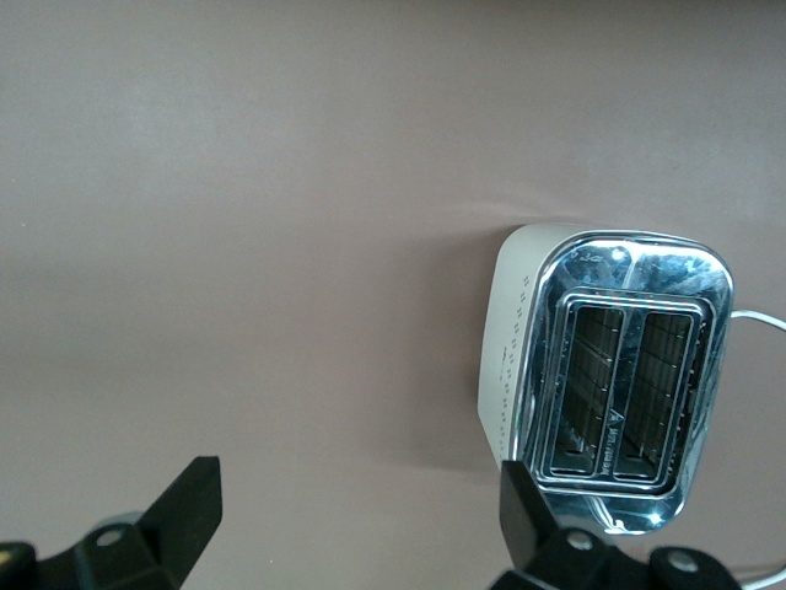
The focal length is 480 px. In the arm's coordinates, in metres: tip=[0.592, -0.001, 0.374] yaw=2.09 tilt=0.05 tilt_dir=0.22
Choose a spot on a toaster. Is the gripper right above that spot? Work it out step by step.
Toaster: at (608, 375)
Where the gripper would land: (388, 294)
Error right in the image ≈ 0.175 m
Error up in the image ≈ -0.037 m
Image right, in the arm's axes = (cos(yaw), sin(yaw)) = (cos(2.09), sin(2.09)) = (-0.496, 0.868)
Image up, in the arm's axes = (-sin(yaw), cos(yaw)) = (-0.868, -0.496)
Move = error right * image right + error up * image up = 0.175 * (-0.496, 0.868) + (-0.037) * (-0.868, -0.496) = (-0.055, 0.170) m
Target = tip + move = (0.592, -0.001) + (-0.055, 0.170) = (0.537, 0.169) m
Distance to move = sqrt((-0.055)^2 + 0.170^2) = 0.179 m
Lined up (within 0.02 m)? 0.179 >= 0.02, so no
